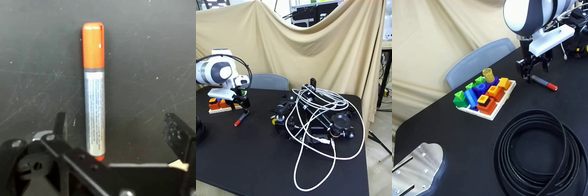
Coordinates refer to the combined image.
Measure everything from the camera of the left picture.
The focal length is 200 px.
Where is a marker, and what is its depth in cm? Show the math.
Position in the image: (94, 95)
Endpoints: (84, 91), (104, 91)
Span in the image = 104 - 84 = 20 px
Real span ~ 1.8 cm
Depth = focal length * real span / span in the image = 200 * 1.8 / 20 = 18.0 cm
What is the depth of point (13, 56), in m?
0.179
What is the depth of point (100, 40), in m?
0.163
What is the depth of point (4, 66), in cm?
18.1
